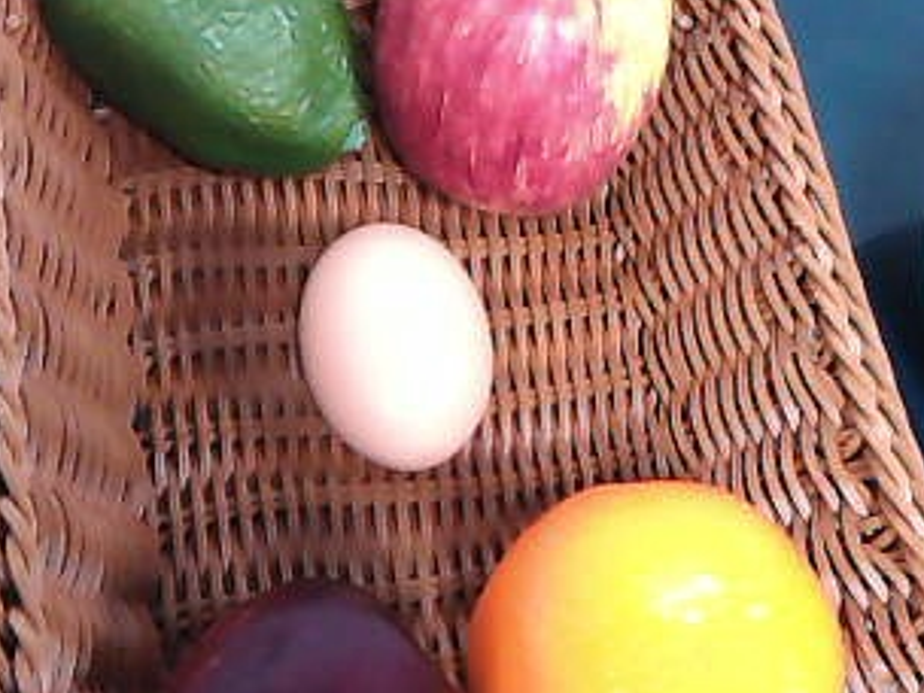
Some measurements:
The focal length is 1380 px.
[request] Packing a shelf left to right in the order shown in the photo, does the green avocado go in before or after the orange located at (655, 633)?
[reply] before
[request] Which direction, right or left from the camera's perspective, does the green avocado travel if someone pushes it directly away from the orange located at (655, 633)?
[reply] left
